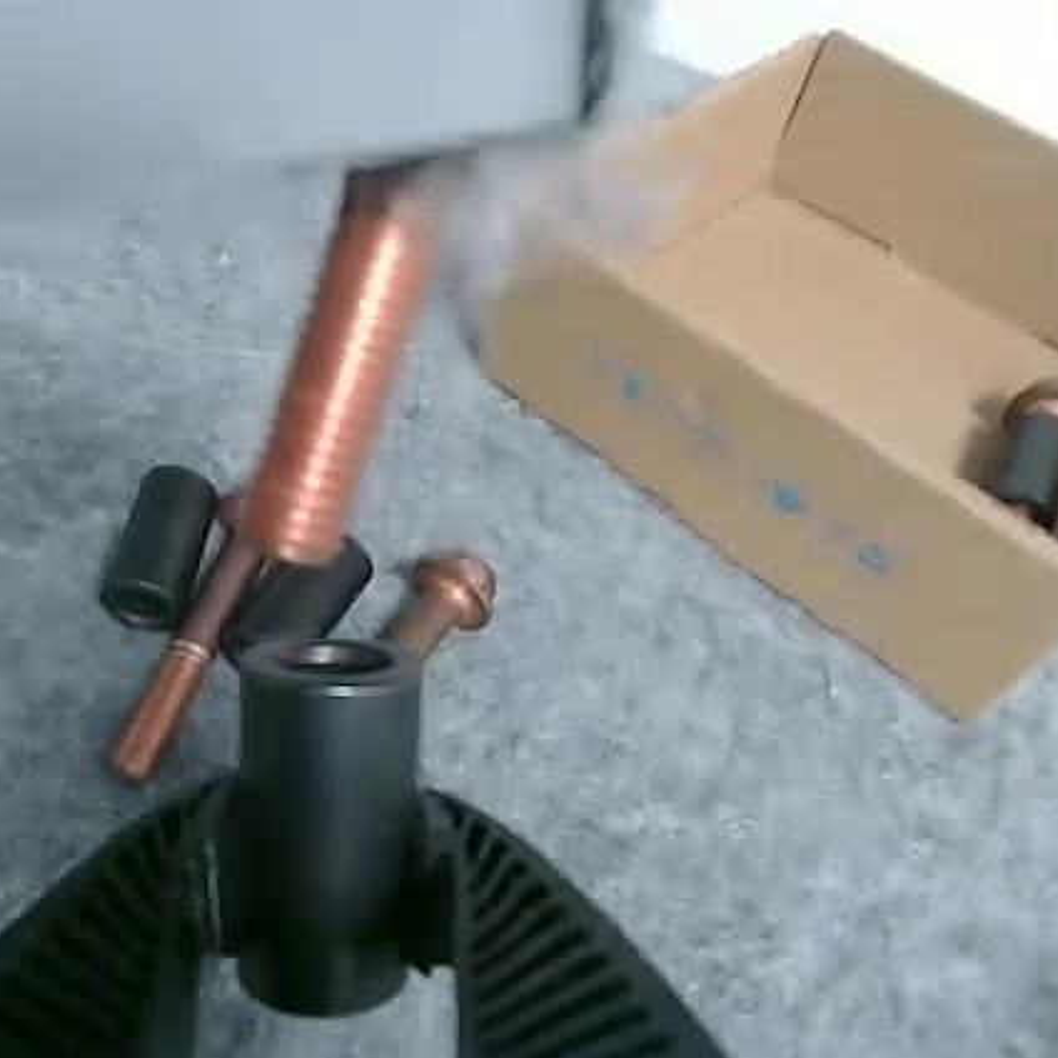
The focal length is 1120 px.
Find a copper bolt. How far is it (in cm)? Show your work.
Location: (455, 585)
Edge pixels: (417, 594), (485, 620)
Span in the image = sqrt((485 - 417)^2 + (620 - 594)^2) = 73 px
True span ≈ 1.6 cm
Distance from the camera = focal length * true span / span in the image = 1120 * 1.6 / 73 = 24.5 cm
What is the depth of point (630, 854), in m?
0.225
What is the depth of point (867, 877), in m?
0.228
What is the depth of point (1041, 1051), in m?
0.211
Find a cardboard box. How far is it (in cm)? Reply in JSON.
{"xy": [867, 260], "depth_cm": 35.5}
